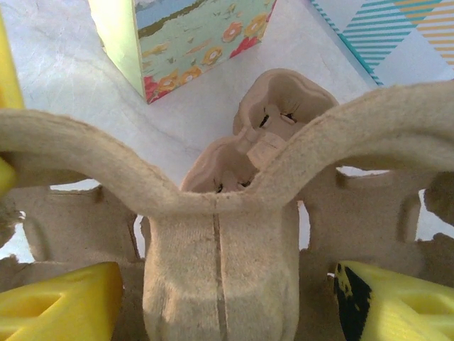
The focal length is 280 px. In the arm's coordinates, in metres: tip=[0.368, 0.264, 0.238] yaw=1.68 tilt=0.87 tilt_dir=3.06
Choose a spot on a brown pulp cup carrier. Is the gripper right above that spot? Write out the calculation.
Brown pulp cup carrier: at (224, 273)
Going straight down, the gripper lands at: (228, 276)
Gap right in the image ≈ -0.009 m
Gap up in the image ≈ 0.000 m
Image right, in the arm's axes = (cos(yaw), sin(yaw)) = (cos(1.68), sin(1.68)) = (-0.109, 0.994)
Image up, in the arm's axes = (-sin(yaw), cos(yaw)) = (-0.994, -0.109)
Move = gap right × image right + gap up × image up = -0.009 × (-0.109, 0.994) + 0.000 × (-0.994, -0.109) = (0.001, -0.009) m
Goal = tip + move = (0.368, 0.264) + (0.001, -0.009) = (0.369, 0.255) m
Length of the move = √(0.001² + (-0.009)²) = 0.009 m
Lined up (within 0.02 m)? 0.009 < 0.02, so yes
